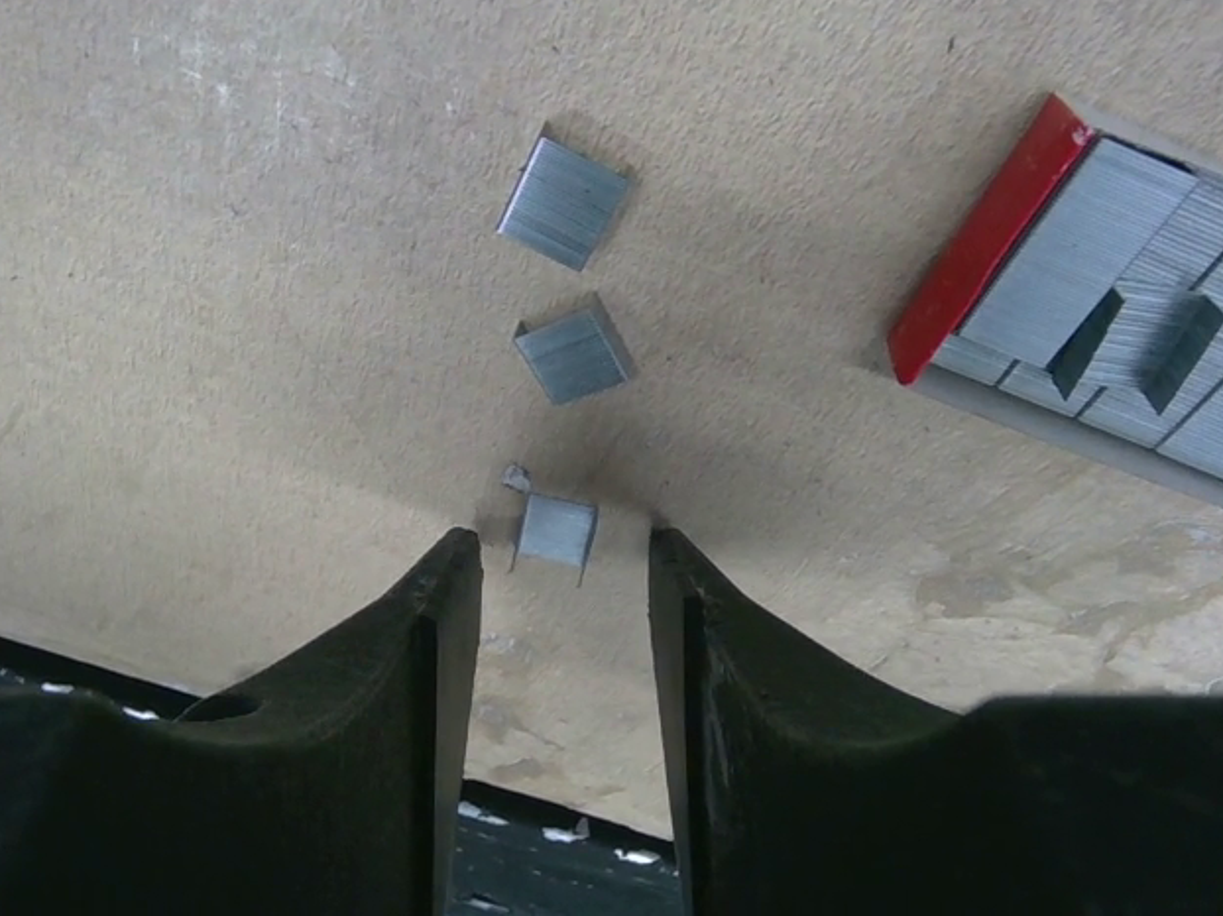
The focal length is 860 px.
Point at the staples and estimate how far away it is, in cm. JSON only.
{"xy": [573, 352], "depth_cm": 12.3}
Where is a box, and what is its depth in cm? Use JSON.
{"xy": [984, 238], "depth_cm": 10.3}
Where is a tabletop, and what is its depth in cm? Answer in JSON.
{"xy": [116, 268], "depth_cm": 13.1}
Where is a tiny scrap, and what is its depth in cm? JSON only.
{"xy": [518, 478], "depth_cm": 14.7}
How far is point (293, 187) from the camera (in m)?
0.119
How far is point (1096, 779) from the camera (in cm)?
3.2
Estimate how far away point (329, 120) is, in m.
0.113
